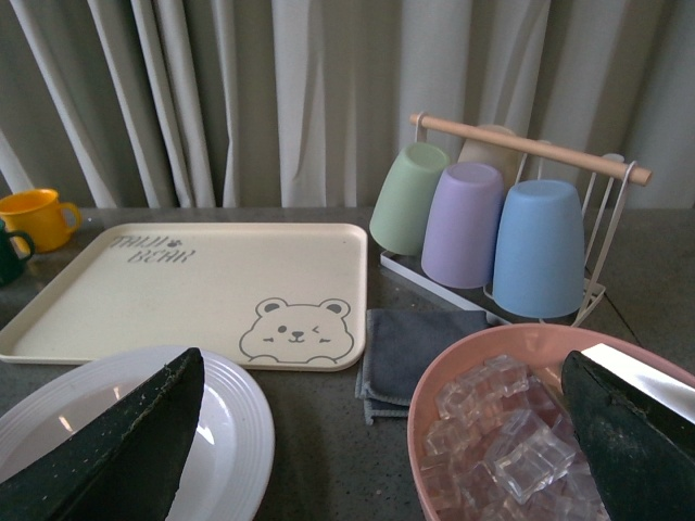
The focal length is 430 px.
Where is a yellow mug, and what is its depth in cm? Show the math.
Pixel: (38, 218)
Edges: (24, 232), (57, 192)
Size in pixels = √((57 - 24)² + (232 - 192)²) = 52 px
True size ≈ 6.7 cm
Depth = focal length · true size / size in pixels = 430 · 6.7 / 52 = 55.4 cm
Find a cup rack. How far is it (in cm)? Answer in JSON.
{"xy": [533, 145], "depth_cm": 42.0}
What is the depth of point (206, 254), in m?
0.580
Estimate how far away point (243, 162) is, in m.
0.670
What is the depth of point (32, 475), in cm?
6.2
